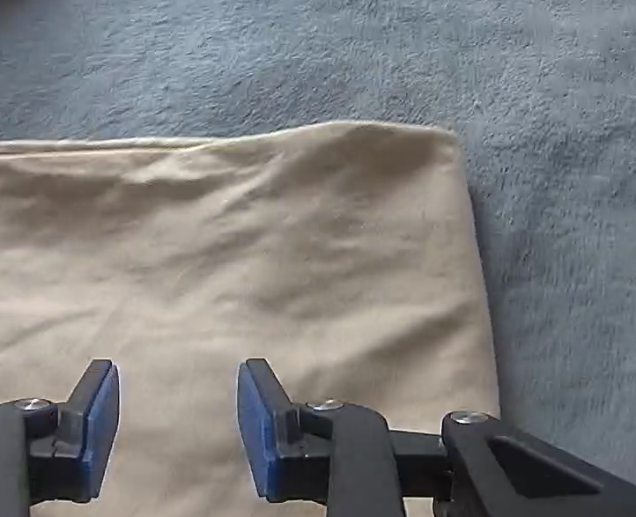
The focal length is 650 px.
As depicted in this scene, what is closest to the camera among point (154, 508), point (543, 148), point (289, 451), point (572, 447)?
point (289, 451)

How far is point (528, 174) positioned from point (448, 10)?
0.388 feet

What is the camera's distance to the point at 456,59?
1.022ft

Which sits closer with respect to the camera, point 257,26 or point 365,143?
point 365,143

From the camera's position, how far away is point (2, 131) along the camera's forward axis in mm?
285

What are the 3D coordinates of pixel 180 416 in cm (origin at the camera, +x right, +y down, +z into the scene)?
(-4.0, 4.7, 18.9)

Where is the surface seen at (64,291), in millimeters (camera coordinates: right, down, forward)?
(-87, 12, 217)

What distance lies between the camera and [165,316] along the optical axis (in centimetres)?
20.9

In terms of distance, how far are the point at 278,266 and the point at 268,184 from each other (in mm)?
32

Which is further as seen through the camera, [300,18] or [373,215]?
[300,18]

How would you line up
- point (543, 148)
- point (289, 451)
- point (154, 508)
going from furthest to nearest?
point (543, 148) → point (154, 508) → point (289, 451)

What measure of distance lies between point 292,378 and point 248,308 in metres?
0.029

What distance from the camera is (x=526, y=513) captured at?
0.225 feet

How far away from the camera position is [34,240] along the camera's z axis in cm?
22.9

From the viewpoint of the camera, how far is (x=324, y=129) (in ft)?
0.802

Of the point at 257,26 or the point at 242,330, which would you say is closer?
the point at 242,330

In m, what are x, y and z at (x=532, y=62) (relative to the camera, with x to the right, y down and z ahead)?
(0.112, -0.096, 0.312)

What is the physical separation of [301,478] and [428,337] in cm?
12.2

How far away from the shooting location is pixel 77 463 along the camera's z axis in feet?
0.283

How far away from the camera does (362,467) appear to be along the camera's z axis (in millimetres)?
83

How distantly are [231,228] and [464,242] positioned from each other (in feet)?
0.274

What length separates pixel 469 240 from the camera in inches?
9.31
